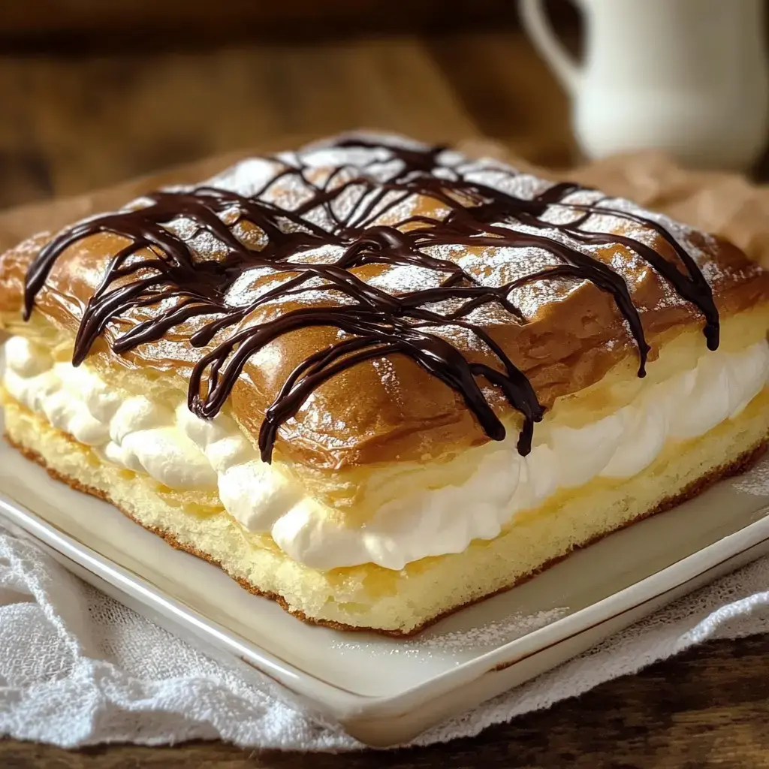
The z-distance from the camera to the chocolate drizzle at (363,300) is 0.491 meters.
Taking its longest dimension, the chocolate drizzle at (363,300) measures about 0.200 meters.
